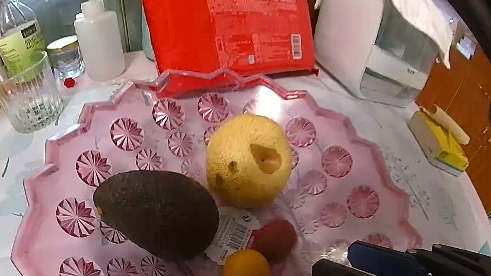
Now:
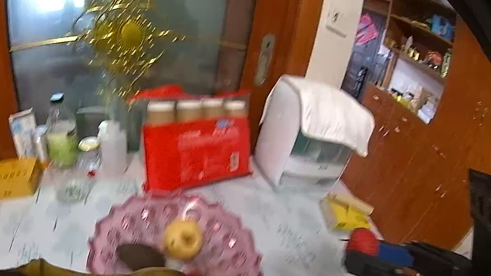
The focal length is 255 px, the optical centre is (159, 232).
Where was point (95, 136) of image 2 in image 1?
[72, 34]
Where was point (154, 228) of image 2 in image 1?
[184, 142]
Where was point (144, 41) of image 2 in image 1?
out of view
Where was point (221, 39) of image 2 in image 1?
out of view
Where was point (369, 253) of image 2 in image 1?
moved
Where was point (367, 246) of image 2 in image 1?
moved
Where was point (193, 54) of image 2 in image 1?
out of view
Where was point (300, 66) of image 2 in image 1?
out of view
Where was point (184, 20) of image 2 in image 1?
out of view
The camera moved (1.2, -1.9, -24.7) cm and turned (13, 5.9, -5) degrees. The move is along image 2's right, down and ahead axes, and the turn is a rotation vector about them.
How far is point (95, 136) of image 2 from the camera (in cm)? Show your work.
Match in image 1: (72, 34)
Lens distortion: too large to triangulate
Depth ≈ 62.5 cm
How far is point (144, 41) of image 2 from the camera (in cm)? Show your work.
Match in image 1: out of view, so can't triangulate
Depth ≈ 48.0 cm
